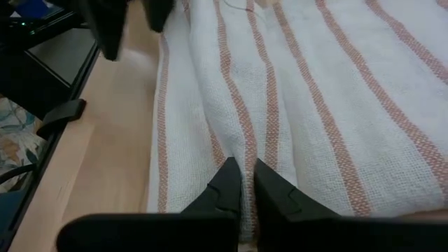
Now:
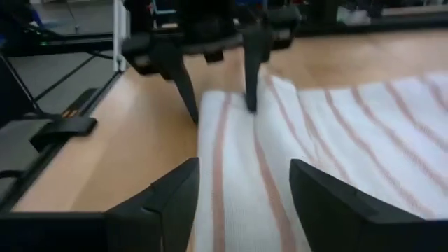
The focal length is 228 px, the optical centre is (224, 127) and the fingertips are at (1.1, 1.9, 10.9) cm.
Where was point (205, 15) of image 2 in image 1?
out of view
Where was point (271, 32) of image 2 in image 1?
out of view
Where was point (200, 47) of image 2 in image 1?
out of view
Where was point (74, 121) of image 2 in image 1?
[67, 107]
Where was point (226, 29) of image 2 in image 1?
out of view
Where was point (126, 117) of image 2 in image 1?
[109, 88]
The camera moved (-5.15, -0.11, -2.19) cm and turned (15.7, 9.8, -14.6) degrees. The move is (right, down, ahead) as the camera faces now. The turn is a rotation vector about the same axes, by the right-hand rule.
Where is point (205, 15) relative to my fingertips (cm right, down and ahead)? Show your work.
Same point in image 1: out of view, so can't triangulate
Estimated depth ≈ 23.2 cm
Right of the camera = (x − centre x) × depth / focal length = (205 − 224) × 23.2 / 228 = -1.9 cm
Down from the camera = (y − centre y) × depth / focal length = (15 − 127) × 23.2 / 228 = -11.4 cm
From the fingertips = (right, down, depth) − fingertips = (-1.9, -11.4, 23.2) − (1.1, 1.9, 10.9) = (-3.0, -13.3, 12.3) cm
Between the fingers? no
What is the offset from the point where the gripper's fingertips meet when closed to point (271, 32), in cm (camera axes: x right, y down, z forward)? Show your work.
Same point in image 1: out of view, so can't triangulate
Estimated depth ≈ 23.2 cm
Right of the camera = (x − centre x) × depth / focal length = (271 − 224) × 23.2 / 228 = 4.8 cm
Down from the camera = (y − centre y) × depth / focal length = (32 − 127) × 23.2 / 228 = -9.7 cm
From the fingertips = (right, down, depth) − fingertips = (4.8, -9.7, 23.2) − (1.1, 1.9, 10.9) = (3.7, -11.6, 12.3) cm
Between the fingers? no
